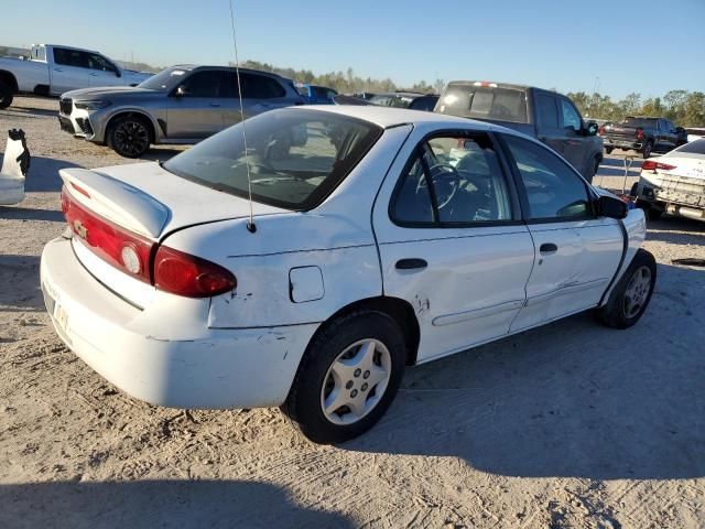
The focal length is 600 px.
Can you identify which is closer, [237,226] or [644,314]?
[237,226]

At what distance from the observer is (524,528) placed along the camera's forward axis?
2.54 m

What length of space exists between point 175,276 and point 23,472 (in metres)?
1.09

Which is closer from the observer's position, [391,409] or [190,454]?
[190,454]

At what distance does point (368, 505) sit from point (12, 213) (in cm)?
558

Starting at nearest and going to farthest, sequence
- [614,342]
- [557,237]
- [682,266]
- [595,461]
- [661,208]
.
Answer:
[595,461] < [557,237] < [614,342] < [682,266] < [661,208]

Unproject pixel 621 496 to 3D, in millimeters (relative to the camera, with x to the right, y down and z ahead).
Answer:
(1262, 1087, 2805)

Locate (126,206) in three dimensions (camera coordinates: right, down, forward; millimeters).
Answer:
(-939, -240, 2482)

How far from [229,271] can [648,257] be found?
3.83 metres

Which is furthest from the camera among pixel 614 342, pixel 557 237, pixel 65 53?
pixel 65 53

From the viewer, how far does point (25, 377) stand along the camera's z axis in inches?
126

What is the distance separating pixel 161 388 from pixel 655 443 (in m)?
2.62

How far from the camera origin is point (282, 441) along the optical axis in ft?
9.57

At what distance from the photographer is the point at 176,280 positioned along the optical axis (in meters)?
2.30

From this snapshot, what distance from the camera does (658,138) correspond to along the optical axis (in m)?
23.7

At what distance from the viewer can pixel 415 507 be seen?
258 cm

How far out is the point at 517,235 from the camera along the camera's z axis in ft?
11.3

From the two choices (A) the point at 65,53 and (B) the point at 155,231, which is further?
(A) the point at 65,53

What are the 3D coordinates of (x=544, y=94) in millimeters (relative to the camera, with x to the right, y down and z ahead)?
(2958, -2619, 9211)

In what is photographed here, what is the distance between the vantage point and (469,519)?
255cm

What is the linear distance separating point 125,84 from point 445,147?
17944mm

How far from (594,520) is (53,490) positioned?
2.29 m

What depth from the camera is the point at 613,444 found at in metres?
3.20
